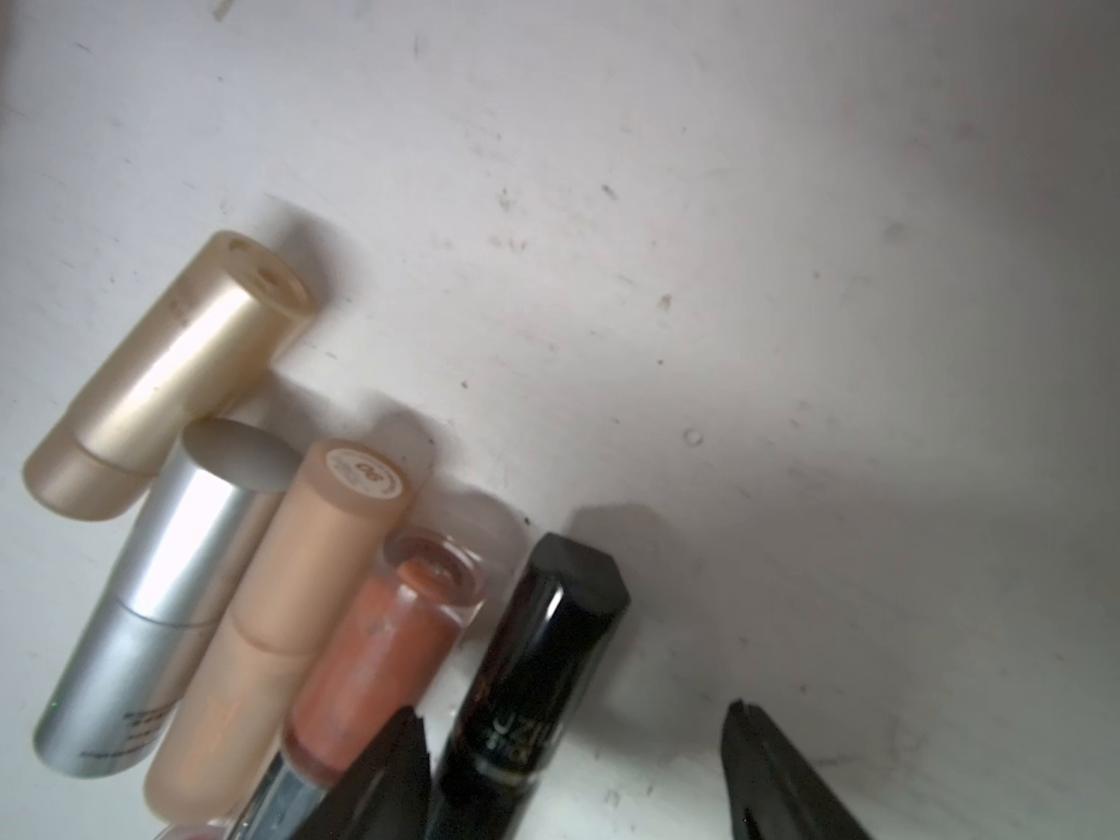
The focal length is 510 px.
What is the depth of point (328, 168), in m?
0.10
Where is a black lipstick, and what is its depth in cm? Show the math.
Location: (569, 597)
Edge pixels: (464, 703), (555, 746)
Span in pixels = sqrt((555 - 464)^2 + (746 - 703)^2) = 101 px
True span: about 1.8 cm
Distance = focal length * true span / span in pixels = 510 * 1.8 / 101 = 9.1 cm
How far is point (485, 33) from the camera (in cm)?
9.4
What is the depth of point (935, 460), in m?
0.09
